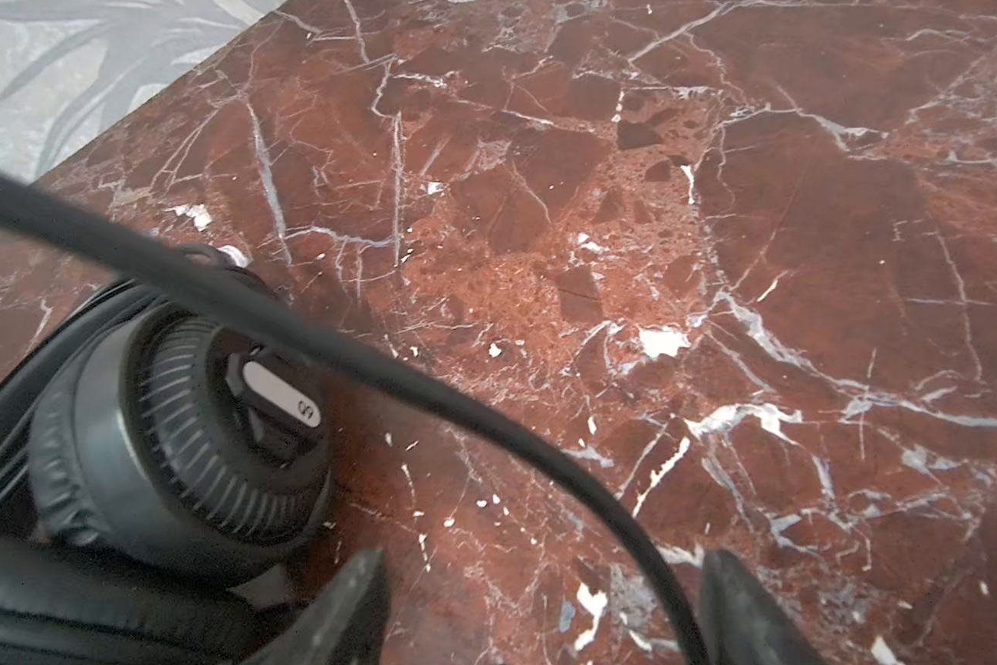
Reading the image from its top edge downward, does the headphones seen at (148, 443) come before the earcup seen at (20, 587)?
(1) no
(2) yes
(2)
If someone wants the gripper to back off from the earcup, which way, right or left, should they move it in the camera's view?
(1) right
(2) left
(1)
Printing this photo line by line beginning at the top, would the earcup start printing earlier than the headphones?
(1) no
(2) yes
(1)
